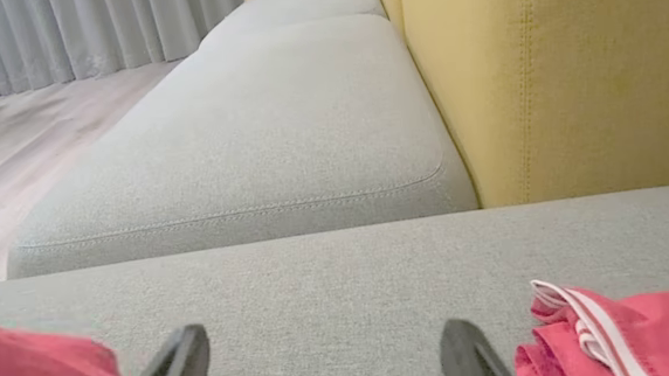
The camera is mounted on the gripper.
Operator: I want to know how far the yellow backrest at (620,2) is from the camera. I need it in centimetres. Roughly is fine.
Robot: 49 centimetres
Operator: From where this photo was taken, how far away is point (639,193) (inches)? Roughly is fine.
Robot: 18 inches
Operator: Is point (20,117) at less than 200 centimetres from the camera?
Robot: no
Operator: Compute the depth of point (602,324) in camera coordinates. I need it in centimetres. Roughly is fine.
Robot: 24 centimetres
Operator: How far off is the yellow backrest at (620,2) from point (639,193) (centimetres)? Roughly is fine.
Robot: 15 centimetres
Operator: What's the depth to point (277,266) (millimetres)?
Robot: 411 millimetres
